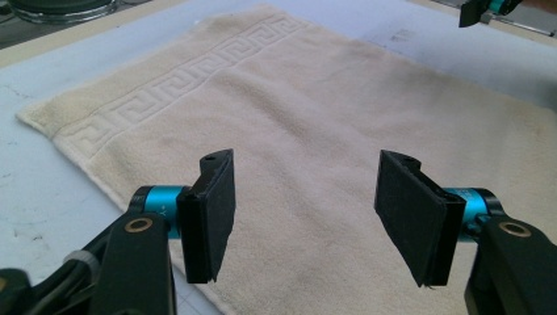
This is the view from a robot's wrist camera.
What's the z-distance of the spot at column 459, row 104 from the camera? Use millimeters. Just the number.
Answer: 316
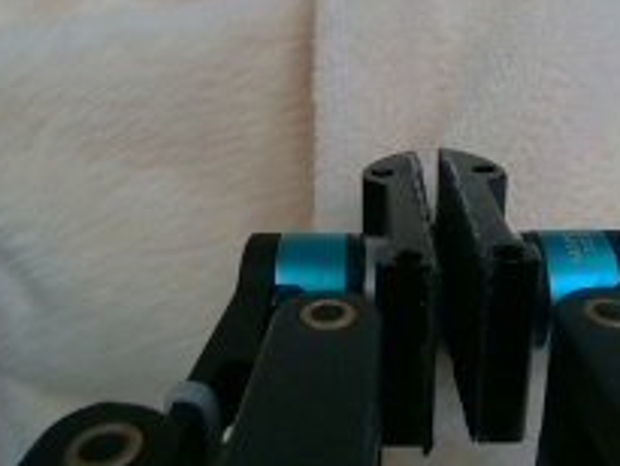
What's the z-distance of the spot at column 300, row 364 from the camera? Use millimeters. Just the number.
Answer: 66
